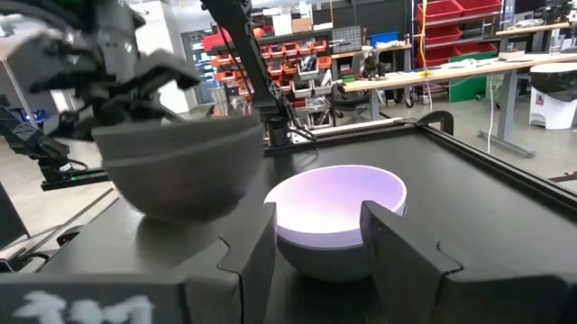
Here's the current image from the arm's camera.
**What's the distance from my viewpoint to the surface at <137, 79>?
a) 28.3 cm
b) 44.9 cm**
a

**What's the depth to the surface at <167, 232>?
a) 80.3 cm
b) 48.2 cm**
b

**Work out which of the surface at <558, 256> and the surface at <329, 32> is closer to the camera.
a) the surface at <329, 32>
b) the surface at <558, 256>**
b

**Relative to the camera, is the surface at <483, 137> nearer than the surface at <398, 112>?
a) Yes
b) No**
a

